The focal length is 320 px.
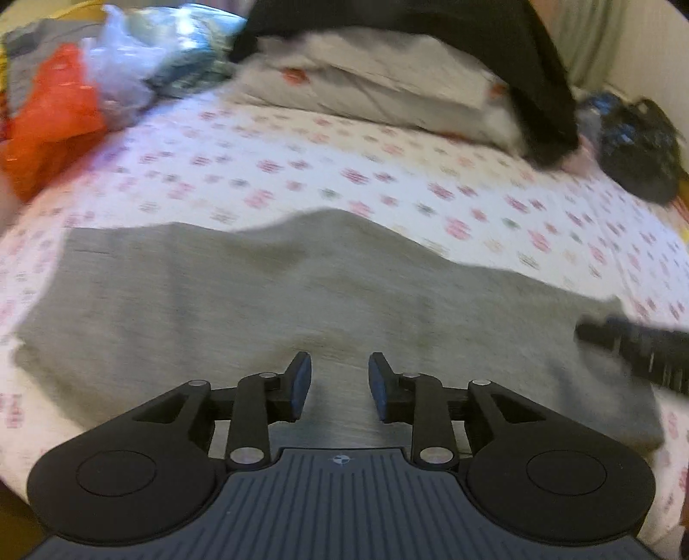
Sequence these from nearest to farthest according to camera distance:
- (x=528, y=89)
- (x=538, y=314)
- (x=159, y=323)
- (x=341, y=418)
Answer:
(x=341, y=418)
(x=159, y=323)
(x=538, y=314)
(x=528, y=89)

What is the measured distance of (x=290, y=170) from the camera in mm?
389

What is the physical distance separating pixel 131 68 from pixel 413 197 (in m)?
0.592

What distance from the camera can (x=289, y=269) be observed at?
0.846 feet

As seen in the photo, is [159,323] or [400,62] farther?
[400,62]

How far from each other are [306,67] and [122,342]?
0.515m

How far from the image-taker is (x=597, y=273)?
0.310m

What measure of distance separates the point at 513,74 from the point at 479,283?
0.390 m

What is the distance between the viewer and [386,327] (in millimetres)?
237

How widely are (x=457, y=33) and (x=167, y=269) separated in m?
0.504

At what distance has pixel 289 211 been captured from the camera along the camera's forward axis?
0.336 m

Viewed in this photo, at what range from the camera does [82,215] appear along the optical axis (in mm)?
322

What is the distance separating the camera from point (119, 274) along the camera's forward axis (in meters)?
0.229

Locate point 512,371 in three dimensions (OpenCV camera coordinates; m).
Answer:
(0.135, 0.066, 0.220)

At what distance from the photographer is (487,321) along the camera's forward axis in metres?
0.249

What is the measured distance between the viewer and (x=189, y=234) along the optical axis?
0.258m

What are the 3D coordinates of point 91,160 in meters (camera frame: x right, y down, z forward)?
(-0.458, -0.234, 0.420)

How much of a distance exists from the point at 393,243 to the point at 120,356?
24.5 centimetres

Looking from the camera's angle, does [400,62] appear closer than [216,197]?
No

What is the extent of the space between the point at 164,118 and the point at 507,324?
2.253ft

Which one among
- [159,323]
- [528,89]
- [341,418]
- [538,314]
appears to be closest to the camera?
[341,418]

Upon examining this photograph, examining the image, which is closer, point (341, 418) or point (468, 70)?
point (341, 418)

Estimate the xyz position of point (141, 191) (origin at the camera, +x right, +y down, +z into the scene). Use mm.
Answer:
(-268, -129, 356)
